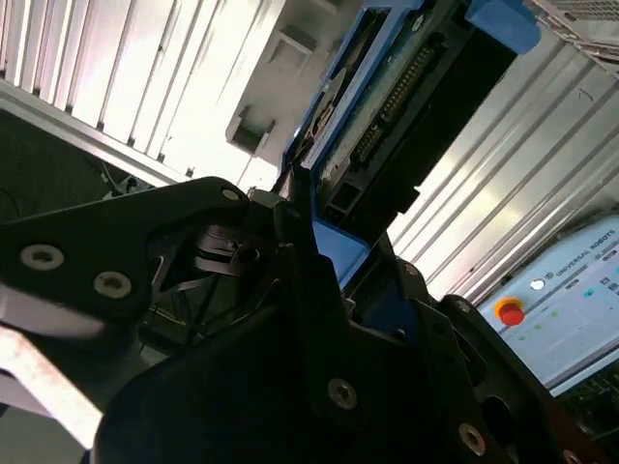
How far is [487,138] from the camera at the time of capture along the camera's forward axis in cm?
44.1

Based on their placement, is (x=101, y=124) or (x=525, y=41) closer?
(x=525, y=41)

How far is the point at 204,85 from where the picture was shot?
437 mm

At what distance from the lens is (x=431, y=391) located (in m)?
0.075

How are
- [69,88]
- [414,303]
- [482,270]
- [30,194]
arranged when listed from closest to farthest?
[414,303] < [69,88] < [482,270] < [30,194]

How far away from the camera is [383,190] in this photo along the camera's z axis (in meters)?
0.123

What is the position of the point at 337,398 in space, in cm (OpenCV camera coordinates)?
(0.5, 2.8, 6.3)

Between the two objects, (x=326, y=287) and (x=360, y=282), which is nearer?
(x=326, y=287)

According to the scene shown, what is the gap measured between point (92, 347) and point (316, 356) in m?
0.038

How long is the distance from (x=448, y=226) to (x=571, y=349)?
0.280 m

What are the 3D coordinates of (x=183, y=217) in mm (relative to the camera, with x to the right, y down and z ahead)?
(-30, -3, 91)

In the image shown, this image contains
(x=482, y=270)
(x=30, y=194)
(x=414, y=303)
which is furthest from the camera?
(x=30, y=194)

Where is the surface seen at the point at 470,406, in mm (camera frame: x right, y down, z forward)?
(32, 34, 74)

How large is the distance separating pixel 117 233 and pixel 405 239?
472 millimetres

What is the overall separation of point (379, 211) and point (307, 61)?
0.331 meters

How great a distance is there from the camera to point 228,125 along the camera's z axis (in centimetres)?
44.3

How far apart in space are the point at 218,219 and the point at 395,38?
0.087 metres

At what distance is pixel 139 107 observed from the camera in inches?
17.92

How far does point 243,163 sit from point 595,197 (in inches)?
17.23

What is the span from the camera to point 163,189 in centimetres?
9.6

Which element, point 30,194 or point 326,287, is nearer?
point 326,287

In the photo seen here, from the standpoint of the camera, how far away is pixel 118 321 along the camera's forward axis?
2.43 inches

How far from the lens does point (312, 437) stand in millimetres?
61
